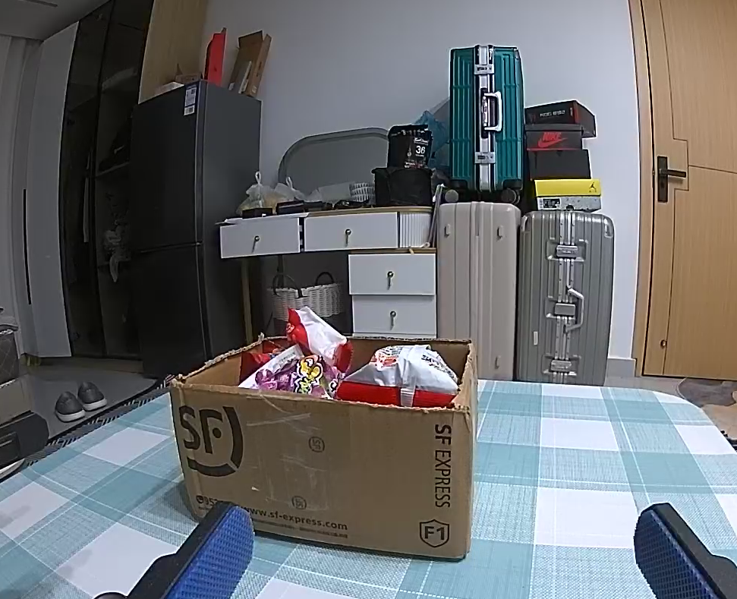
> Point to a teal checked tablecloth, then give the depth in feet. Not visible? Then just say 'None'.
x=574, y=476, 1.2 feet
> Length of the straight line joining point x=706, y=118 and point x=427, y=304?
Straight line: 6.0 feet.
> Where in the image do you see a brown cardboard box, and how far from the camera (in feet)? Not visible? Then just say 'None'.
x=332, y=453, 0.9 feet
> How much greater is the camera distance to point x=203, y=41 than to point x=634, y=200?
I'd say 2.0 feet.
